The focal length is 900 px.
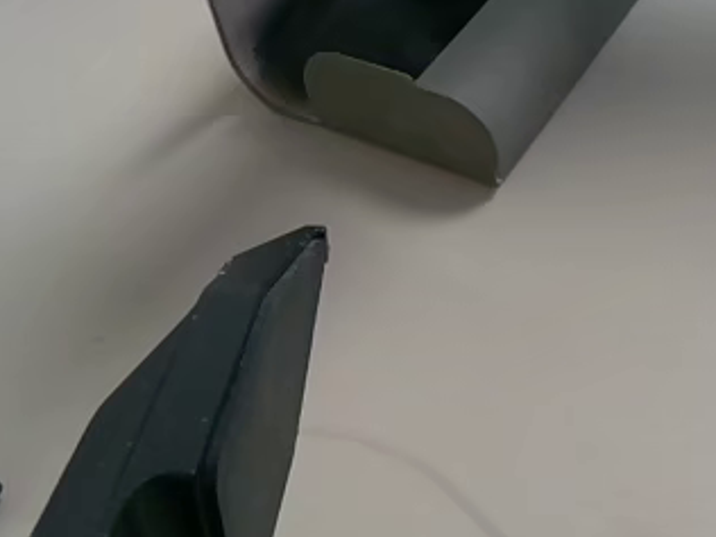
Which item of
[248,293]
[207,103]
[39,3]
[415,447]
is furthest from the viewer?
[39,3]

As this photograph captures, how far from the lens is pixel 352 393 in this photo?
0.193 m

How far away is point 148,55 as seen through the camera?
11.25 inches

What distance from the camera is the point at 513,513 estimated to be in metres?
0.167

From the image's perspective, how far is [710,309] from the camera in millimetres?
184

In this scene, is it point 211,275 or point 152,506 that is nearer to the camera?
point 152,506

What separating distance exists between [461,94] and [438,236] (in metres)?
0.035

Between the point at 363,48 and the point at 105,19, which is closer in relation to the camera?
the point at 363,48

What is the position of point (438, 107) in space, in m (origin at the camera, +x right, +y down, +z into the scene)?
(0.019, -0.039, 0.212)

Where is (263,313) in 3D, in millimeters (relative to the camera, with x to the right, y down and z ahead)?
(-10, 5, 104)

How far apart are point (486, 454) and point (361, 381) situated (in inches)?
1.28

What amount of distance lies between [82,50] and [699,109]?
0.192m

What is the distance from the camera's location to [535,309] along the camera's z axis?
0.639ft

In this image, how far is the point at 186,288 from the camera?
0.222 meters

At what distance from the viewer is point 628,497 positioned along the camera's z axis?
0.163m

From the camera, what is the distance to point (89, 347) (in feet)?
0.712

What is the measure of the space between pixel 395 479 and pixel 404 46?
0.107 meters

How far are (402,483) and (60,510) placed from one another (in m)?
0.104

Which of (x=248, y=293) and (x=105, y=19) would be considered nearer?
(x=248, y=293)

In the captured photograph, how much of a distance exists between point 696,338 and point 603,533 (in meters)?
0.047

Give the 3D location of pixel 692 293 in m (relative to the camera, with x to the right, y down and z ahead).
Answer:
(0.073, 0.006, 0.188)

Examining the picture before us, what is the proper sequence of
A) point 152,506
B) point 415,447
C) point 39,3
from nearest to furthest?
point 152,506
point 415,447
point 39,3

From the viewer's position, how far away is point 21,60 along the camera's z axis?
297mm
